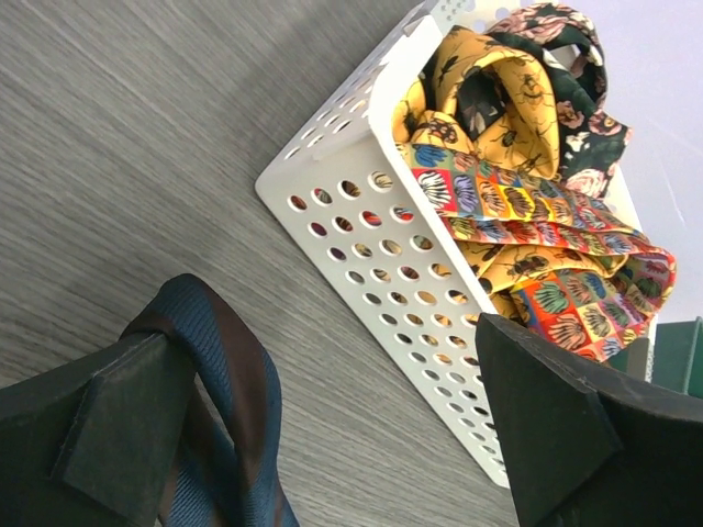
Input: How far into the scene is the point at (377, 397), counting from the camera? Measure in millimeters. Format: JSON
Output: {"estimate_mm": 255}
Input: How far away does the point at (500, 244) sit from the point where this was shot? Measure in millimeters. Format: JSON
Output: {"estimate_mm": 251}
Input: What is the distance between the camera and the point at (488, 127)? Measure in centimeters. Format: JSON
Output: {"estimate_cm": 28.7}
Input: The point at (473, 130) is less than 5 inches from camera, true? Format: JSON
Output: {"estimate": false}
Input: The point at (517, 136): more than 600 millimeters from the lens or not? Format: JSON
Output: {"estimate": false}
